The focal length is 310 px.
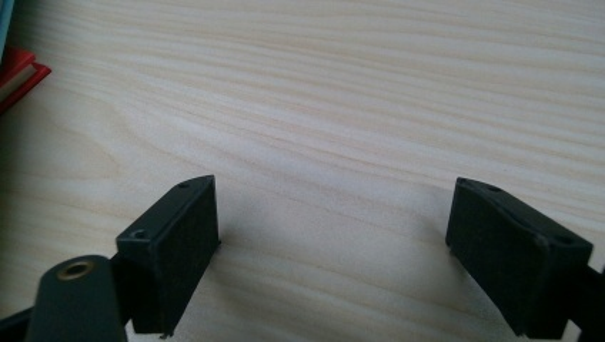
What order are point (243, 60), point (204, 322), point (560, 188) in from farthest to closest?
point (243, 60), point (560, 188), point (204, 322)

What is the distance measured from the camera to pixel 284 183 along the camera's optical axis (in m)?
0.113

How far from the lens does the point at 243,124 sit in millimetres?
126

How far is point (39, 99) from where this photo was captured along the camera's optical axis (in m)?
0.133

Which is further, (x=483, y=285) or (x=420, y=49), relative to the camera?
(x=420, y=49)

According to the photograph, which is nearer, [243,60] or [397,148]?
[397,148]

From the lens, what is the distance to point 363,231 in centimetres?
10.4

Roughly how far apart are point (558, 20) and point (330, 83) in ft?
0.420

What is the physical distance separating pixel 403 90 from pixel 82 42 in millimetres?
156

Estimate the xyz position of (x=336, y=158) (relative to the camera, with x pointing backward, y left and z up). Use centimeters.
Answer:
(-11.8, -1.3, 0.5)

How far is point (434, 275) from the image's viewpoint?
0.097 meters

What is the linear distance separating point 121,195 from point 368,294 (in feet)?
0.298

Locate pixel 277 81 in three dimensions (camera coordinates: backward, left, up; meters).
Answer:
(-0.138, 0.011, 0.040)

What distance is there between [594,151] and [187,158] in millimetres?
157

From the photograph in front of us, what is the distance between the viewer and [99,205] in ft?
0.356

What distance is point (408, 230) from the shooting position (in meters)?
0.104

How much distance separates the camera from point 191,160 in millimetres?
118
